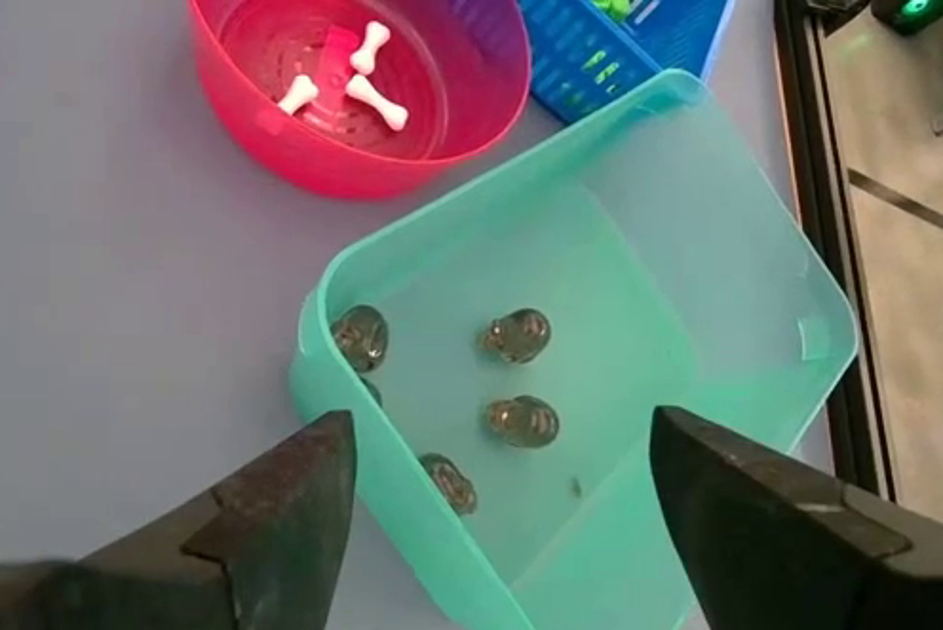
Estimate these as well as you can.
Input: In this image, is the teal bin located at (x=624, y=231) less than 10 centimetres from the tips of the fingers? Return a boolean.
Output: False
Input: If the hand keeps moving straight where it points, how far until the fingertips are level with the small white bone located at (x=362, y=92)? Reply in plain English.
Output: The forward offset of the small white bone located at (x=362, y=92) from the gripper's fingertips along the approach axis is 15.0 centimetres.
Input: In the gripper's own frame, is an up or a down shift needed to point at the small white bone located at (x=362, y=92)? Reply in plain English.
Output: To aim directly at the small white bone located at (x=362, y=92), the end effector must shift, in its own frame, up.
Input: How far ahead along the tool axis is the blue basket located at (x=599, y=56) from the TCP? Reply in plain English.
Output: The along-axis distance from the fingertips to the blue basket located at (x=599, y=56) works out to 17.1 centimetres.
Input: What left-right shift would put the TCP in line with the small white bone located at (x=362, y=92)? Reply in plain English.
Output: The side-to-side move that centers the gripper on the small white bone located at (x=362, y=92) is 4.1 centimetres to the left.
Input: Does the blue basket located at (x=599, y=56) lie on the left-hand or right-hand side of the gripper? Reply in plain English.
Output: For alignment with the blue basket located at (x=599, y=56), the direction of travel is right.
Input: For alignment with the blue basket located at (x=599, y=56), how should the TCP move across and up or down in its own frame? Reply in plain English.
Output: To center the blue basket located at (x=599, y=56) on the tool axis, the gripper moves 5.1 centimetres to the right and 7.6 centimetres up.
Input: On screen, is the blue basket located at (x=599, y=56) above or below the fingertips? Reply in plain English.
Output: In the image, the blue basket located at (x=599, y=56) is above the fingertips.
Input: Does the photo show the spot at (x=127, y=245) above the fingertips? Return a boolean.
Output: True.
